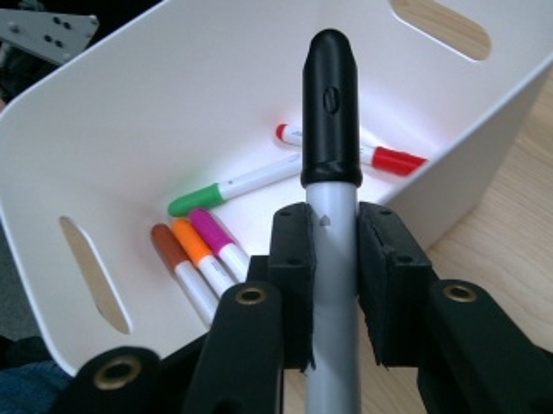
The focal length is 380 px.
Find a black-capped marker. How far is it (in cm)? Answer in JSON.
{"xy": [330, 156], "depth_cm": 10.1}
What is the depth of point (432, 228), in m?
0.220
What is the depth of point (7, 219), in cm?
16.3
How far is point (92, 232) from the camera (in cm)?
23.0
